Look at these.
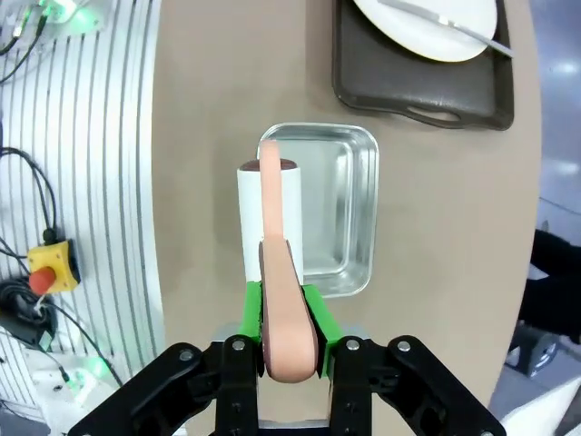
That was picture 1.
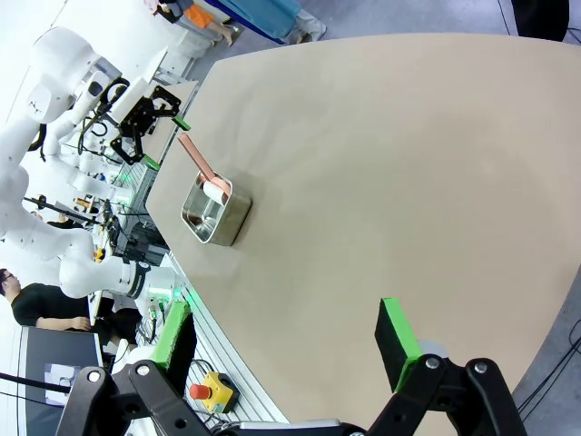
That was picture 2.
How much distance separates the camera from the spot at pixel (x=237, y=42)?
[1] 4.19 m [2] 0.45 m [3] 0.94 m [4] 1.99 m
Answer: 1
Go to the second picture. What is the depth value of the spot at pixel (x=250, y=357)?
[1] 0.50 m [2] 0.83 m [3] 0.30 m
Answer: 1
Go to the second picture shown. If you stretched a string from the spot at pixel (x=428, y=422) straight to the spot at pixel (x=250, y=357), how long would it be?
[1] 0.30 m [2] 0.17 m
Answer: 1
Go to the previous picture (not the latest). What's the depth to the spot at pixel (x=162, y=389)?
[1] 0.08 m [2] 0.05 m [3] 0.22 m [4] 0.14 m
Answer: 1
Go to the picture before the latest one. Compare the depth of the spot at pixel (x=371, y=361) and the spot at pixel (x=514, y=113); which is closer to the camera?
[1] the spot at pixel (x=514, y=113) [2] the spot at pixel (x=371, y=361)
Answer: 2
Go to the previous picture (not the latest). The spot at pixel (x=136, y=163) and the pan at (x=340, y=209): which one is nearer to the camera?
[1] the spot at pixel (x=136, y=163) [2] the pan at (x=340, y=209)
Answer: 2
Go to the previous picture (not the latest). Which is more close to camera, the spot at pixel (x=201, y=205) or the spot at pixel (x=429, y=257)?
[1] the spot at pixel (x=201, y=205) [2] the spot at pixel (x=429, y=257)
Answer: 1
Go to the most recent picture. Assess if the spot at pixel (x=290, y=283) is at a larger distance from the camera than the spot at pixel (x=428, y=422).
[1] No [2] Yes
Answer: 2
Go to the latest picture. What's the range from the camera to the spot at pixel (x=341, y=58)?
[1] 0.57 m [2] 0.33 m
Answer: 1
